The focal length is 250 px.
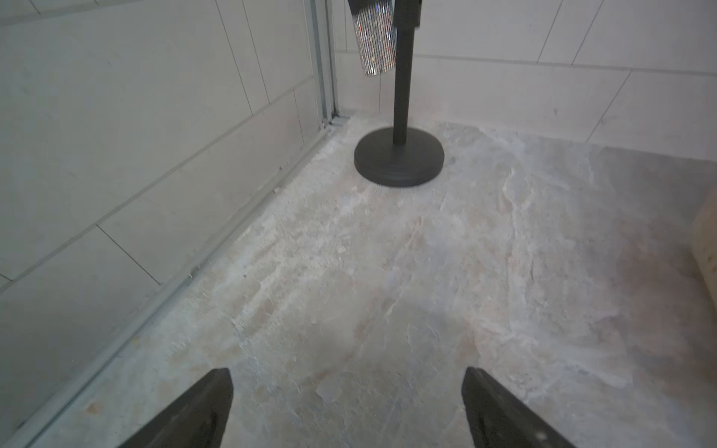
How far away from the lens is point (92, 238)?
215mm

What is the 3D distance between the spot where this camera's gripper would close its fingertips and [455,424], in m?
0.095

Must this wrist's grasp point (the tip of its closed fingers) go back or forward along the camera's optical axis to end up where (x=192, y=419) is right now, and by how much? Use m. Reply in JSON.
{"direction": "back", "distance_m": 0.025}

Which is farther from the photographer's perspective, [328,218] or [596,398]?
[328,218]

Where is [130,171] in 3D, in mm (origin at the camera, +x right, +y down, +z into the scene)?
(-200, -51, 227)

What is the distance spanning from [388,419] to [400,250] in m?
0.121

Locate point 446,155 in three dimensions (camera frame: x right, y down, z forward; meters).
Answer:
(0.124, -0.093, 0.327)

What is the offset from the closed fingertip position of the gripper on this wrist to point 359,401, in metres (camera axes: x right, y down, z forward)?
(0.005, 0.049, 0.060)

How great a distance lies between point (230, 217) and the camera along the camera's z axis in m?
0.321

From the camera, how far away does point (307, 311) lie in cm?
19.7

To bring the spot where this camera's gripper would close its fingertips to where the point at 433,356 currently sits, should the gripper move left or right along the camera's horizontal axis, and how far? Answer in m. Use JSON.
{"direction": "right", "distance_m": 0.055}

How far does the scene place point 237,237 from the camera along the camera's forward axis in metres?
0.254

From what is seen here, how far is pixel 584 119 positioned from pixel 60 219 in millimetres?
574

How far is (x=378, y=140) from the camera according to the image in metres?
0.328

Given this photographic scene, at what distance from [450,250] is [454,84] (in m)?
0.279

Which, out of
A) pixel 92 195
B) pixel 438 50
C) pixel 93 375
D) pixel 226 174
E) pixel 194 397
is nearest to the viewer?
pixel 194 397

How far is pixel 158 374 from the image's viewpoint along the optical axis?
173 mm

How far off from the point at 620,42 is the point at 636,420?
0.366 meters

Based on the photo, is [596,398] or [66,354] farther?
[66,354]

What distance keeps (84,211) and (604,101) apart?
0.574 meters

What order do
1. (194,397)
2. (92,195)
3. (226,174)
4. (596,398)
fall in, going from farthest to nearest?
(226,174), (92,195), (596,398), (194,397)

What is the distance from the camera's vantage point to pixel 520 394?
0.498ft

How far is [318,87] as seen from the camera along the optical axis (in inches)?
16.79

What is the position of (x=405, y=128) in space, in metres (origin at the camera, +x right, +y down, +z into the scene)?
(0.065, -0.115, 0.301)

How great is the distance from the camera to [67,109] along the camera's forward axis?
18.3 cm

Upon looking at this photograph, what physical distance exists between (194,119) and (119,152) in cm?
7.5

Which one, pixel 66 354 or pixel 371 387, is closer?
pixel 371 387
